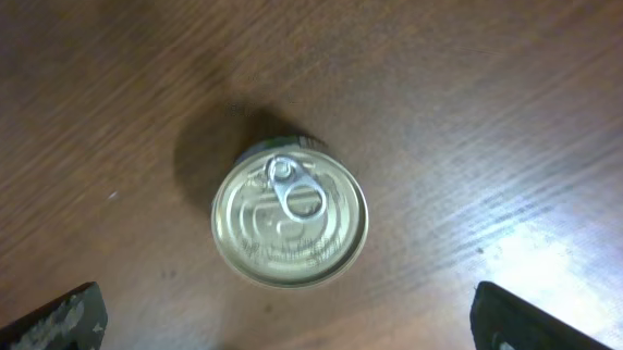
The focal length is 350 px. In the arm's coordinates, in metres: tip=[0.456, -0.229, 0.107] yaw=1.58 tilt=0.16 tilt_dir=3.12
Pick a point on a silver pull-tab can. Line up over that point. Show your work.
Silver pull-tab can: at (290, 215)
Where the gripper would land: (290, 201)
Gap right in the picture ≈ 0.000 m
Gap up in the picture ≈ -0.007 m
Picture right, in the arm's axes = (cos(yaw), sin(yaw)) = (cos(1.58), sin(1.58)) = (-0.009, 1.000)
Picture up, in the arm's axes = (-sin(yaw), cos(yaw)) = (-1.000, -0.009)
Move = gap right × picture right + gap up × picture up = 0.000 × (-0.009, 1.000) + (-0.007) × (-1.000, -0.009) = (0.007, 0.000) m
Target = tip + move = (0.456, -0.229) + (0.007, 0.000) = (0.463, -0.229) m
Length of the move = √(0.007² + 0.000²) = 0.007 m
Lined up to begin with (within 0.02 m)? 0.007 < 0.02, so yes
